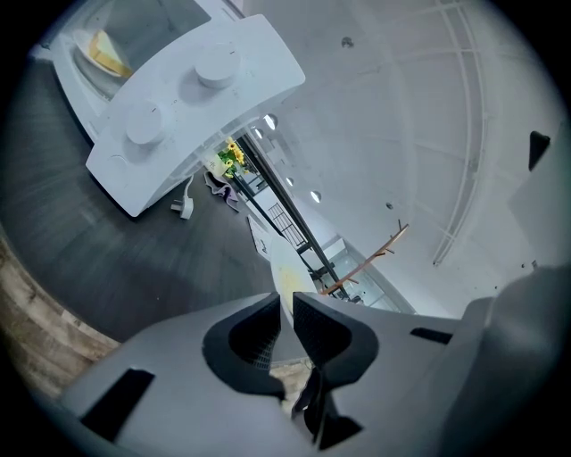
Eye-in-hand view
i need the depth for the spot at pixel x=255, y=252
0.46 m.
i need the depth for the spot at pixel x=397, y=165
2.21 m.
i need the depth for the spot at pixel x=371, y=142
2.36 m.
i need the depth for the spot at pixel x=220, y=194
0.46 m.
